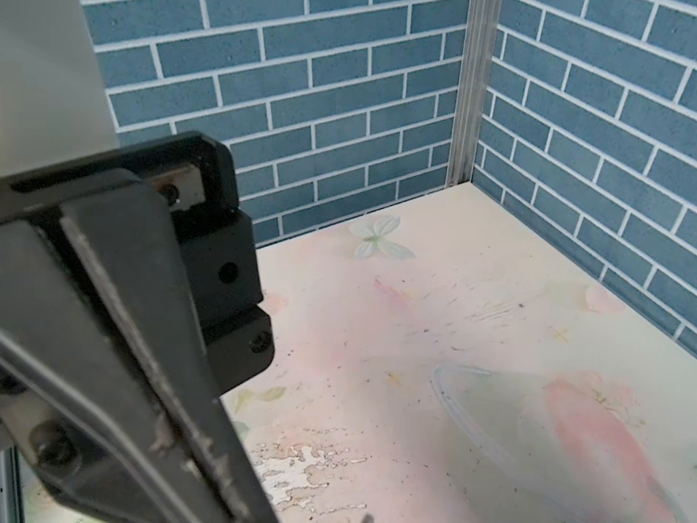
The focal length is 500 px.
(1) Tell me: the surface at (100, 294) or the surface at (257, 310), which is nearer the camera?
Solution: surface at (100, 294)
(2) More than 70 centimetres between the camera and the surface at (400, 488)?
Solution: Nope.
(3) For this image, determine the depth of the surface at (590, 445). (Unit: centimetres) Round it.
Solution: 48
